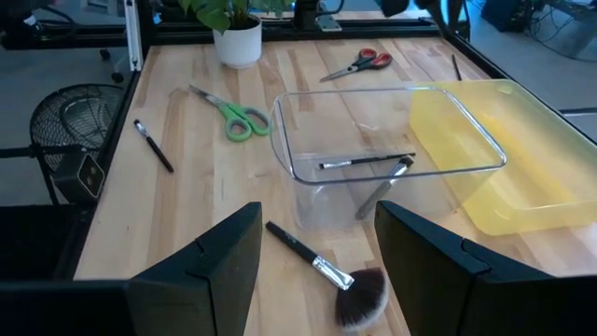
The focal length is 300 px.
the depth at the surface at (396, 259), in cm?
8.9
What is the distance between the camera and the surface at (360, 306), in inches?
11.7
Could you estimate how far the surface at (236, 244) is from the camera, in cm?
7.5
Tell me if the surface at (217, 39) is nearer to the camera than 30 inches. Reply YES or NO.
YES.
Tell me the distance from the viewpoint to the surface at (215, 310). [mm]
63
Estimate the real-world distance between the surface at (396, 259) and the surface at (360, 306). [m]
0.238
